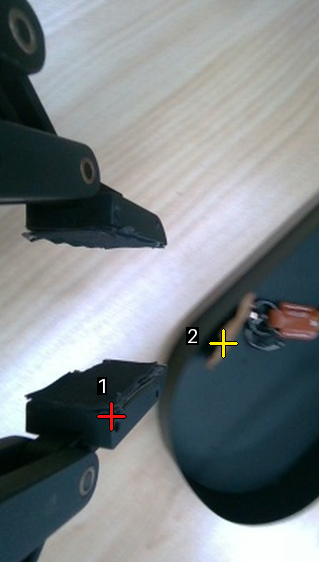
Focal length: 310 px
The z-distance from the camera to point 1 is 2.8 in.
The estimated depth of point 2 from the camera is 8.6 in.
